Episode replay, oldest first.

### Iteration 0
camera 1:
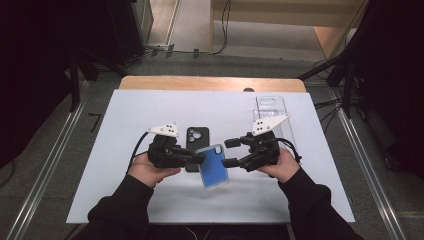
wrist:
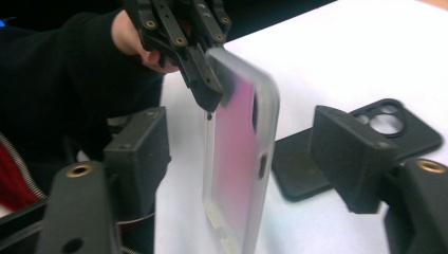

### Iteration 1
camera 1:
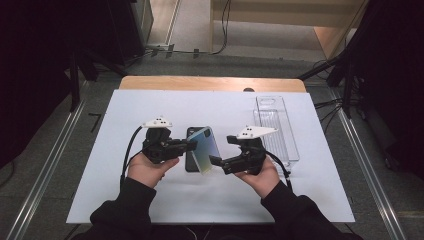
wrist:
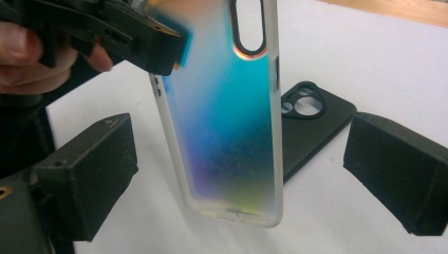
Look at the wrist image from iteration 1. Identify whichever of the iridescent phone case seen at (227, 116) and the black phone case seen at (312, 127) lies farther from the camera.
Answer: black phone case
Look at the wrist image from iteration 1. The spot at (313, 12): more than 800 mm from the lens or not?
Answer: no
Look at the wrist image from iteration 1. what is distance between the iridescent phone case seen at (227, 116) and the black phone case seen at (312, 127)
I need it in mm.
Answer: 137
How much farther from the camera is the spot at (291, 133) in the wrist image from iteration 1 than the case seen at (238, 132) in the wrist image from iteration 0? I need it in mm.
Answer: 97
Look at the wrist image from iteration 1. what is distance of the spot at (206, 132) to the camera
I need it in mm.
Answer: 141
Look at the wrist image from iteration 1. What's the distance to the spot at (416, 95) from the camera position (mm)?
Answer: 239
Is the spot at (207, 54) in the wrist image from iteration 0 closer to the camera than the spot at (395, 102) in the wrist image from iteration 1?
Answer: yes
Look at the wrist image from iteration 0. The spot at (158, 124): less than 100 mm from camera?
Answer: yes
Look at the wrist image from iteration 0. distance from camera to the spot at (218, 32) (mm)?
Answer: 170
